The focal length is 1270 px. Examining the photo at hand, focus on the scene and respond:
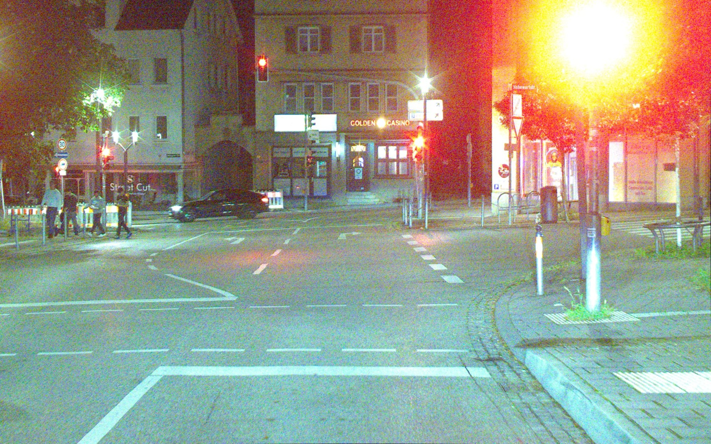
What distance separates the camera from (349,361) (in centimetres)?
1130

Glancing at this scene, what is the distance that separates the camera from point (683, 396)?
8.44 metres

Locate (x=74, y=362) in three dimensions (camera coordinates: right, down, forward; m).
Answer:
(-2.47, 1.28, 11.25)

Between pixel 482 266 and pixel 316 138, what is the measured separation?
154ft

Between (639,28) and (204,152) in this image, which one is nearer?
(639,28)

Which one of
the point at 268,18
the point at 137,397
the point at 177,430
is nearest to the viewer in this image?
the point at 177,430

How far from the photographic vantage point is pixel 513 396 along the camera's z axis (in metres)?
9.53

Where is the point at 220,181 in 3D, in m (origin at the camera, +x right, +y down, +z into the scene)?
(-7.54, -2.04, 72.29)

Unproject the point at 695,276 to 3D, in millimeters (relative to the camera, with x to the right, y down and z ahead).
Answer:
(4926, 850, 18266)

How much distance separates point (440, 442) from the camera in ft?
25.9

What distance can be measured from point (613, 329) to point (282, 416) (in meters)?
5.52

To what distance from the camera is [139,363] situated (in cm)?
1104

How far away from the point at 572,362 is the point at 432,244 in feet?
70.1

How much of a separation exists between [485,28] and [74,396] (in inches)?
2792

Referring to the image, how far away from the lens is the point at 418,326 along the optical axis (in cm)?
1401

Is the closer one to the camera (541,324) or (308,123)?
(541,324)

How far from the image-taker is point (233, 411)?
8.81 meters

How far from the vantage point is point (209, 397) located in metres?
9.33

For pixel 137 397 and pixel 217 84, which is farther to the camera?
pixel 217 84

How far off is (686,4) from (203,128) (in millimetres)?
60721

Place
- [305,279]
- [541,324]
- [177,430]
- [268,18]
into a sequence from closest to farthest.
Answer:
[177,430], [541,324], [305,279], [268,18]

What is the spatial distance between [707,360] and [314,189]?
5643cm

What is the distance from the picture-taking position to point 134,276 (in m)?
22.3
